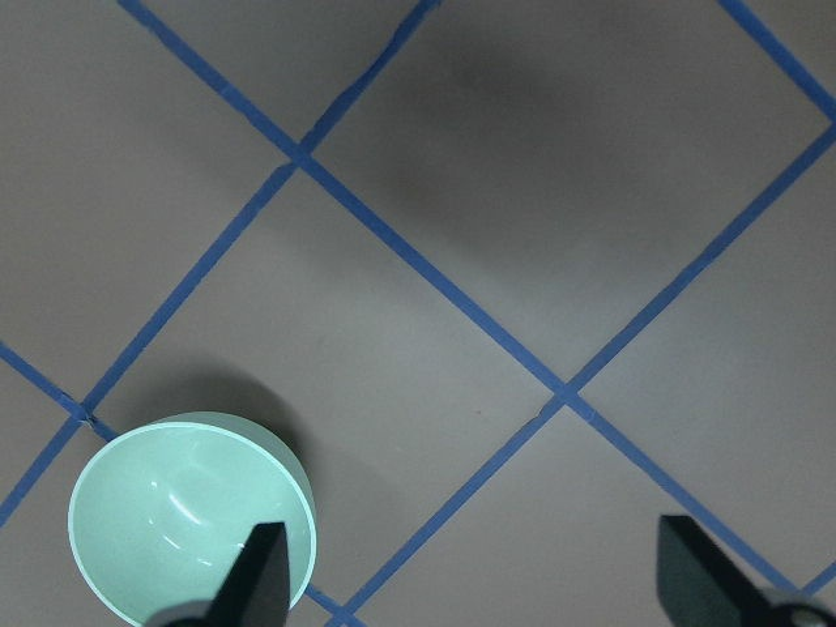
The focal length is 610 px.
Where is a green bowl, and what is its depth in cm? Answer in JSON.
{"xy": [166, 503], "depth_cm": 40.8}
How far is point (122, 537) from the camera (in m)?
0.382
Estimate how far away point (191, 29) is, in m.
0.361
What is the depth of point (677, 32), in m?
0.358
